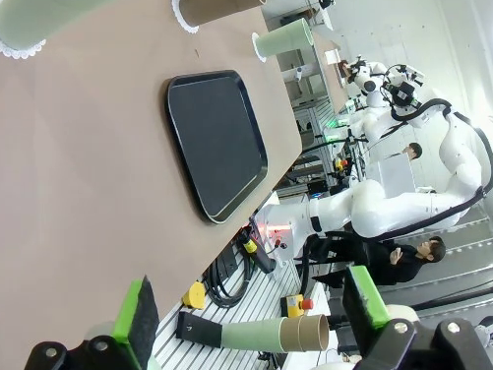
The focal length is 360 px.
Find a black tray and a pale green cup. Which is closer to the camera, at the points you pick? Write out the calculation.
Black tray: pixel (214, 126), depth: about 67.9 cm
Pale green cup: pixel (292, 36), depth: about 100.2 cm
Comparison: 67.9 < 100.2
Closer to the camera: black tray
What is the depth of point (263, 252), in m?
1.001
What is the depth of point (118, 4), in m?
0.484
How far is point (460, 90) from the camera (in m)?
4.623
